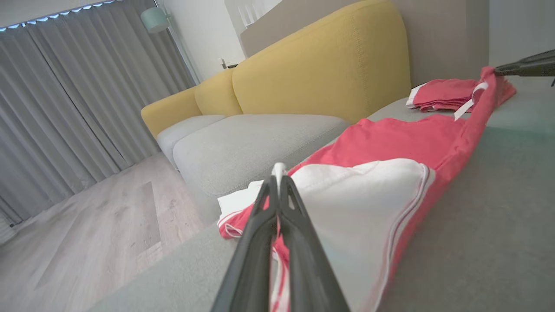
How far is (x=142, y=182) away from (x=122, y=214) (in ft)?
1.983

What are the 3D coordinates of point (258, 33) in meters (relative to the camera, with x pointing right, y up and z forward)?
(-0.139, 0.951, 1.505)

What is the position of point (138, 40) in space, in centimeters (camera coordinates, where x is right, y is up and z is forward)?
(-194.3, 175.0, 286.8)

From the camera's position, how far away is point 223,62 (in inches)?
85.59

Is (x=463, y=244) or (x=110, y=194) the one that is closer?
(x=463, y=244)

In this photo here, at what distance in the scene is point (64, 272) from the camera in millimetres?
1117

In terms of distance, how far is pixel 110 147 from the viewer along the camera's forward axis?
2.922m

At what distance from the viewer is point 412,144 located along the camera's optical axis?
1.144 ft

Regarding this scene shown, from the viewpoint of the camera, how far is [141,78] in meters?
2.970

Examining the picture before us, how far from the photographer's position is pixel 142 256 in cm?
100.9

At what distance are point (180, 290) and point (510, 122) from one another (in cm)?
55.2

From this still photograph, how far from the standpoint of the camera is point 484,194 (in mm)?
226

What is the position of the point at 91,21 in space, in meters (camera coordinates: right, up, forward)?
(-2.395, 1.850, 2.563)

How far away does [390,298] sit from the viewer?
0.567 feet

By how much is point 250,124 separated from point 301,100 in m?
0.263

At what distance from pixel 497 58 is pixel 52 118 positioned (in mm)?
4068

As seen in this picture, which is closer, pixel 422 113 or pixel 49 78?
pixel 422 113

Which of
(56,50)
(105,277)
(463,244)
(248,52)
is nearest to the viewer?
(463,244)

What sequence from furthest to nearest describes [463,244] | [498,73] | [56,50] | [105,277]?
[56,50], [105,277], [498,73], [463,244]

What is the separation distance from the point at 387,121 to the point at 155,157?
3195 mm

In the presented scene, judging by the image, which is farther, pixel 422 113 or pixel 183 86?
pixel 183 86

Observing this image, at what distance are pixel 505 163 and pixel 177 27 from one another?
11.529 feet

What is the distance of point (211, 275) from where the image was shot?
261mm
